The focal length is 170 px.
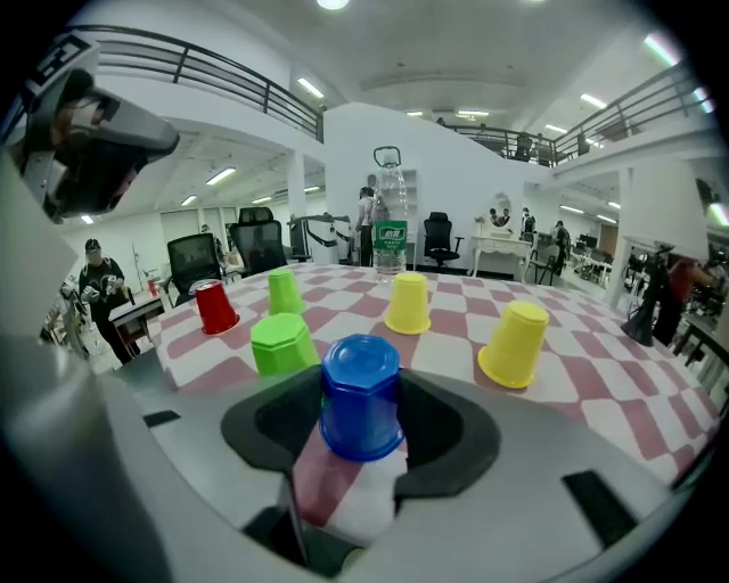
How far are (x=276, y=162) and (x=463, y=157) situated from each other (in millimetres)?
3855

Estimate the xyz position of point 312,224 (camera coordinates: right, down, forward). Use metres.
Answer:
(-0.716, -0.928, 2.457)

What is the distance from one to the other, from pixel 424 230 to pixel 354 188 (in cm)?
160.9

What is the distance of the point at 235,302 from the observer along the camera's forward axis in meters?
0.355

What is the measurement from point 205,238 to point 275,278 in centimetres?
184.0

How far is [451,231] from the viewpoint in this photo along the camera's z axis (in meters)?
2.857

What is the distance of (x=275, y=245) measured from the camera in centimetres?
161.3

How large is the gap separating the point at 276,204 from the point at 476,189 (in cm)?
614.5

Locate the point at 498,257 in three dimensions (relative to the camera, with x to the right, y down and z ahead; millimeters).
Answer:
(2570, -536, 2692)

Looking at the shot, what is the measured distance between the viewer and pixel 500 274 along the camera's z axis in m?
2.773

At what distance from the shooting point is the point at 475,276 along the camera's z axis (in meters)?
2.685

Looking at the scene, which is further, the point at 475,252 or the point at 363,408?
the point at 475,252

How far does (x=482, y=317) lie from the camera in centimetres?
27.3

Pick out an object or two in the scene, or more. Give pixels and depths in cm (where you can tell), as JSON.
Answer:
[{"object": "green cup", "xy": [280, 343], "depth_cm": 11.4}, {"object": "water bottle", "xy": [391, 243]}, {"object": "red cup", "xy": [213, 306], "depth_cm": 23.0}, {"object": "upside-down blue cup", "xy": [359, 393], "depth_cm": 6.9}]

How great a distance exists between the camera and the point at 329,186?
338.6 cm

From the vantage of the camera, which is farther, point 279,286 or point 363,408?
point 279,286

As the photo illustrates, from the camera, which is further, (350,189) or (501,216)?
(350,189)

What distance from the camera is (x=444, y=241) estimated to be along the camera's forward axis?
2.863 m
